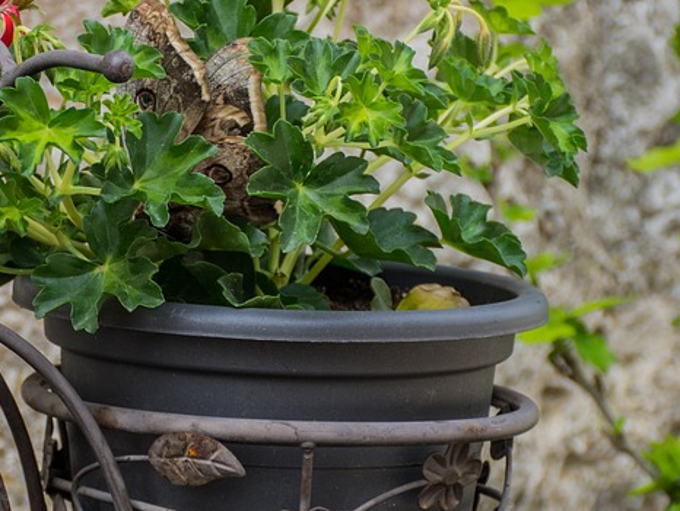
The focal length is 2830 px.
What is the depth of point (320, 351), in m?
0.971
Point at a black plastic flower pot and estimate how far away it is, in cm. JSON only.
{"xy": [269, 510], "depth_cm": 98.5}
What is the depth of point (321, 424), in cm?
97.0
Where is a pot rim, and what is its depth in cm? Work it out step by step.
Pixel: (333, 324)
Edges: (19, 305), (546, 310)
Span in pixels = sqrt((546 - 19)^2 + (310 - 305)^2) = 527 px
Physical span ≈ 18.1 cm
Distance from the camera = focal length * physical span / span in pixels = 2830 * 18.1 / 527 = 97.2 cm
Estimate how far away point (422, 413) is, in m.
0.997
